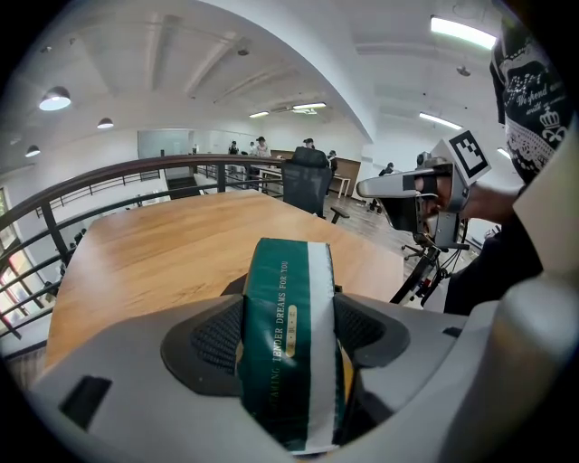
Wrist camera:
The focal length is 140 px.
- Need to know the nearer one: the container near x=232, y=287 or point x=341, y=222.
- The container near x=232, y=287.
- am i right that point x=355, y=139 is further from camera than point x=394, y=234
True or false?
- True.
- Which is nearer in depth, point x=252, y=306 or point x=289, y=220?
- Point x=252, y=306.
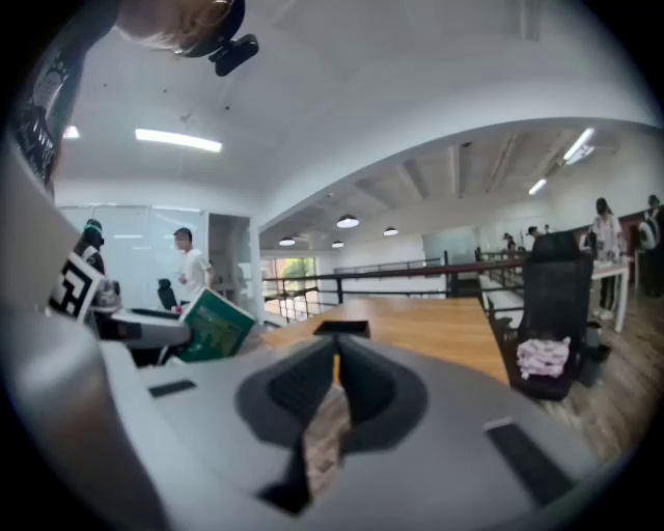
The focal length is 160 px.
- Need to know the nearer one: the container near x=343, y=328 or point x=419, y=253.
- The container near x=343, y=328.
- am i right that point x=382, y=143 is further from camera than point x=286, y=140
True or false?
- False.
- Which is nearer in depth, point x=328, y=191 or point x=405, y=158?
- Point x=405, y=158.
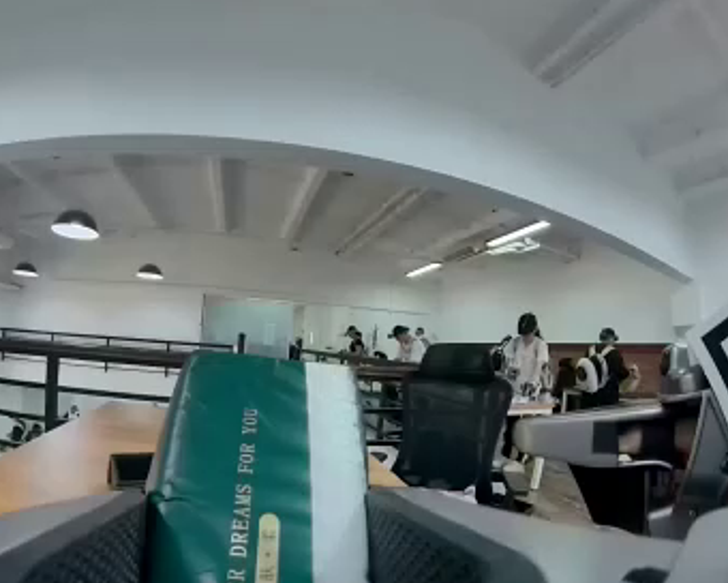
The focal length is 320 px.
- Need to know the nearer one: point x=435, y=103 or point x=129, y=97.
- Point x=129, y=97.
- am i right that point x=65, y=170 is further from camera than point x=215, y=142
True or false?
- True.
